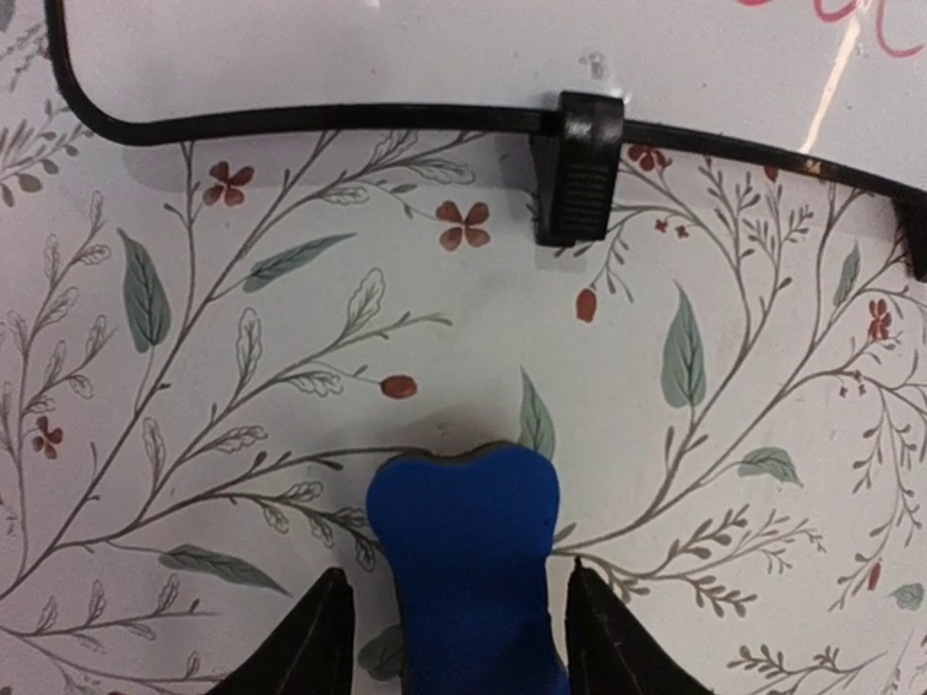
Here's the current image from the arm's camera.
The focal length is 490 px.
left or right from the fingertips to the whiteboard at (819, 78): right
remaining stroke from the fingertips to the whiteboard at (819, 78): 4.4 cm
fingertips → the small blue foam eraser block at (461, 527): 1.5 cm
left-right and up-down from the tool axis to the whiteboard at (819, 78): right 8.8 cm, then up 10.8 cm
